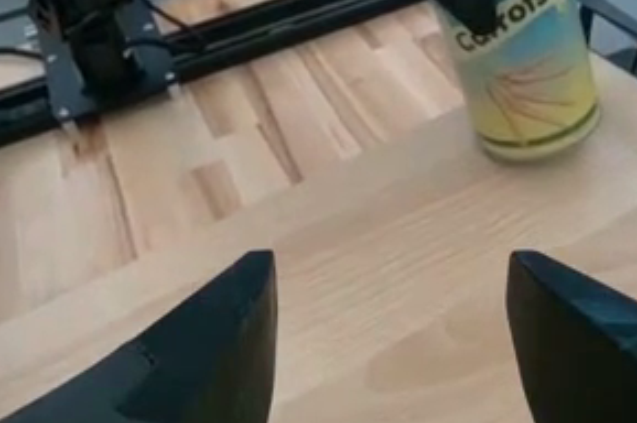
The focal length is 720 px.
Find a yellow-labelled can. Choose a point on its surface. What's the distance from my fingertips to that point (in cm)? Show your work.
Where the fingertips would meet: pixel (402, 277), depth ≈ 10.9 cm
Yellow-labelled can: pixel (530, 51), depth ≈ 34.2 cm
Ahead = object depth − fingertip depth = 34.2 − 10.9 = 23.3 cm
Right of the fingertips ≈ 8.4 cm
Down from the fingertips ≈ -6.8 cm
Straight-line distance = √(ahead² + right² + down²) = √(23.3² + 8.4² + (-6.8)²) = 25.7 cm
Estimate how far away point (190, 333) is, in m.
0.08
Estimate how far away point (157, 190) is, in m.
0.63
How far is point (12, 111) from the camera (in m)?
0.71
